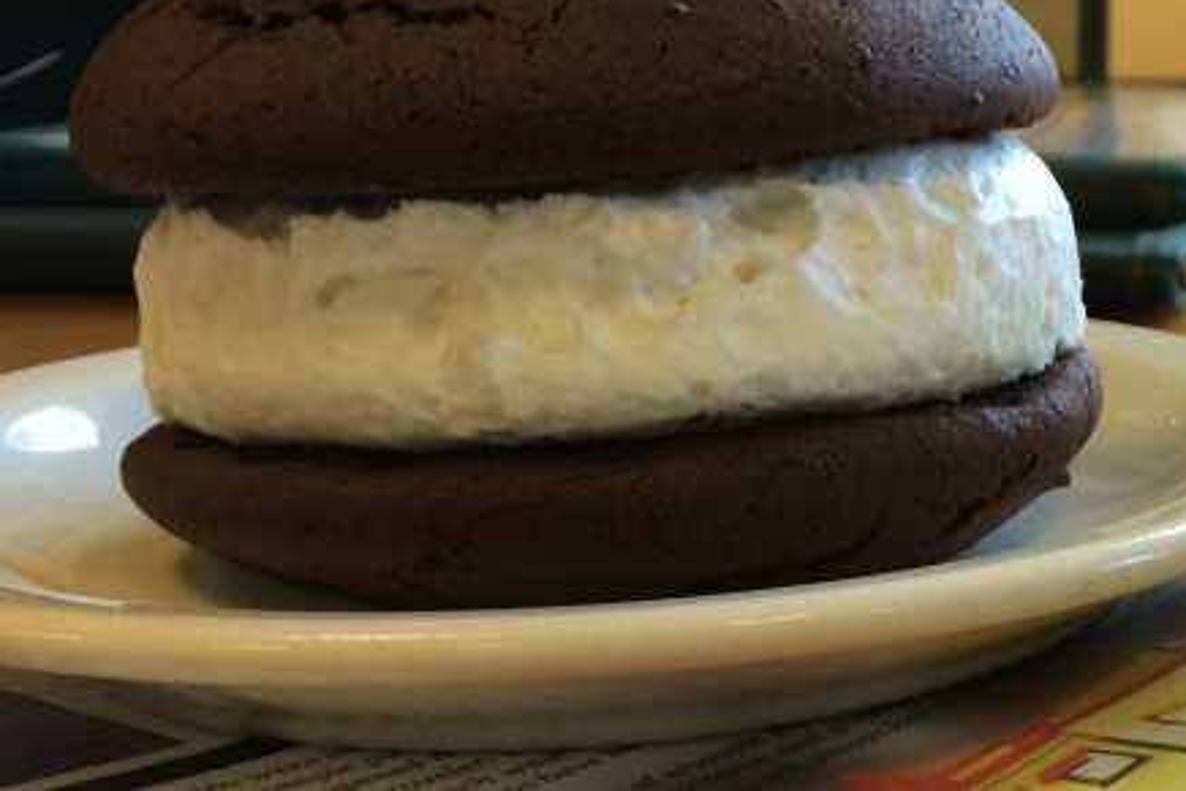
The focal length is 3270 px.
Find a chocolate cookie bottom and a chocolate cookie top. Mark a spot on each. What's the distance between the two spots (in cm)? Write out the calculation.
Chocolate cookie bottom: pixel (629, 498), depth ≈ 39.3 cm
Chocolate cookie top: pixel (545, 58), depth ≈ 39.1 cm
Difference in the image plane ≈ 5.4 cm
Depth difference = 39.3 - 39.1 = 0.2 cm
Distance = √(difference in the image plane² + depth difference²) = √(5.4² + 0.2²) = 5.4 cm
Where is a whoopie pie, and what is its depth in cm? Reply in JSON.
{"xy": [586, 254], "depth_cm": 39.5}
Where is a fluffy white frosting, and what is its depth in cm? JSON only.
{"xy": [618, 300], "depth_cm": 39.6}
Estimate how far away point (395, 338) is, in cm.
40.1
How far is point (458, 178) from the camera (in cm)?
39.3
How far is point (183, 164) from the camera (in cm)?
40.8
